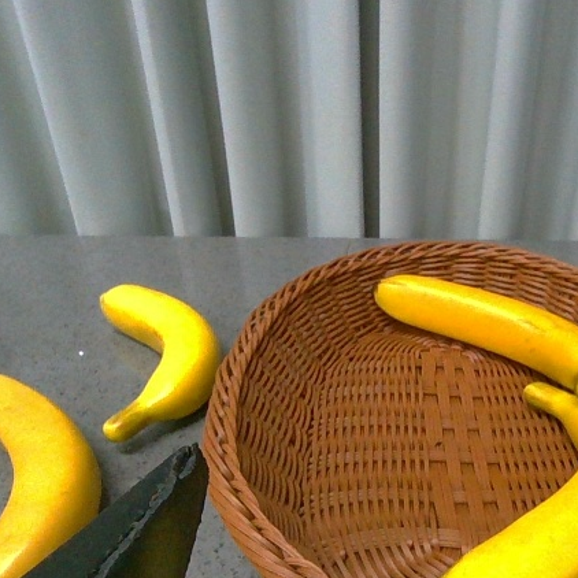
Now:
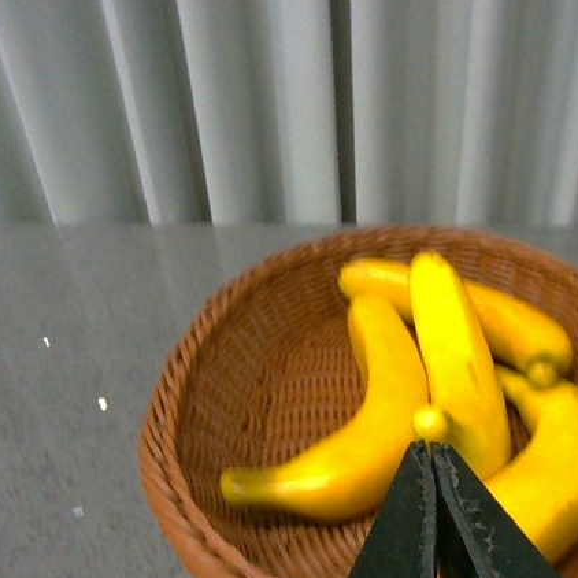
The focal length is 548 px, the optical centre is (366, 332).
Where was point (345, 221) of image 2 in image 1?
[368, 236]
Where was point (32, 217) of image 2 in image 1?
[55, 228]
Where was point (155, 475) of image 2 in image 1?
[224, 490]
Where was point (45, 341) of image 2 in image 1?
[80, 353]
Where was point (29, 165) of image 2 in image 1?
[54, 177]
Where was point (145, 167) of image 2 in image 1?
[171, 180]
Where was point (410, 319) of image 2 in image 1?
[449, 334]
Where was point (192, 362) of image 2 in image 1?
[242, 377]
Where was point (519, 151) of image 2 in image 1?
[542, 167]
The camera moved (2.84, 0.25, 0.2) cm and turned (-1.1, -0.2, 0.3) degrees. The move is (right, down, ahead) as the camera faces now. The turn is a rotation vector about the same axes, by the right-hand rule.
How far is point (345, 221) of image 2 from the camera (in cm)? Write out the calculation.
Match in image 1: (368, 236)
Lens distortion: small
Without the rotation = (368, 236) rotated by (1.1, 0.2, -0.3) degrees = (369, 225)
Shift in x = 369 - 345 = 24 px
Pixels from centre = 369 - 366 = 3 px
Depth = (focal length × move right - pixels from centre × move ahead) / shift = (548 × 2.84 - 3 × 0.2) / 24 = (1556.32 - 0.6) / 24 = 1555.72 / 24 = 64.8 cm
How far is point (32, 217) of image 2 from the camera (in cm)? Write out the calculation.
Match in image 1: (55, 228)
Lens distortion: small
Without the rotation = (55, 228) rotated by (1.1, 0.2, -0.3) degrees = (56, 219)
Shift in x = 56 - 32 = 24 px
Pixels from centre = 56 - 366 = -310 px
Depth = (focal length × move right - pixels from centre × move ahead) / shift = (548 × 2.84 - (-310) × 0.2) / 24 = (1556.32 - (-62)) / 24 = 1618.32 / 24 = 67.4 cm
